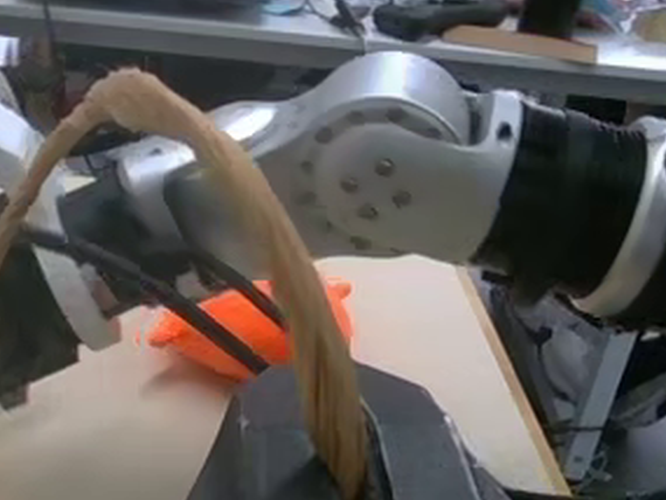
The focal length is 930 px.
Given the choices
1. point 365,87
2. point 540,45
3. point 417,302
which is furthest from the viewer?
point 540,45

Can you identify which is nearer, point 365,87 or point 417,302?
point 365,87

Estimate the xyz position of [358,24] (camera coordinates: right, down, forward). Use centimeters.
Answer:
(2.6, -26.7, 114.2)

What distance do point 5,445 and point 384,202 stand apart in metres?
0.213

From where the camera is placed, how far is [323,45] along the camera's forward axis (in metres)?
1.120

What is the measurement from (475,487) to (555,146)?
0.837 ft

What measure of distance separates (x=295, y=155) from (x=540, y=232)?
0.277ft

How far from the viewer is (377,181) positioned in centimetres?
30.7

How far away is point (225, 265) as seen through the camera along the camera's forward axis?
31.6cm

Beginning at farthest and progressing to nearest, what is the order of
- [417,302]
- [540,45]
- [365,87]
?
[540,45] > [417,302] > [365,87]

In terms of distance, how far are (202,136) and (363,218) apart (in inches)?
9.27

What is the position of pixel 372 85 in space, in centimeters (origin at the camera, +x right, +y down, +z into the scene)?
(1.1, -5.1, 30.1)

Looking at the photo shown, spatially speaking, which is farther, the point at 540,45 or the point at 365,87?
the point at 540,45

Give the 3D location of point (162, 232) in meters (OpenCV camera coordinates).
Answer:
(-0.059, -0.005, 0.313)

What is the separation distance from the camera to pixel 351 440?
72mm

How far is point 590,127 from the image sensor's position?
0.323m

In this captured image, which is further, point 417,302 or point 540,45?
point 540,45

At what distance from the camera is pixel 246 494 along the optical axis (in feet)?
0.220

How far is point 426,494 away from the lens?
69 mm

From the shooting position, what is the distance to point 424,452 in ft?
0.240

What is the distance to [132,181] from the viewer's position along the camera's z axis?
1.013 ft

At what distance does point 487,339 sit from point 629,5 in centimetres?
88.0

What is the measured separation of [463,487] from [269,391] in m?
0.019
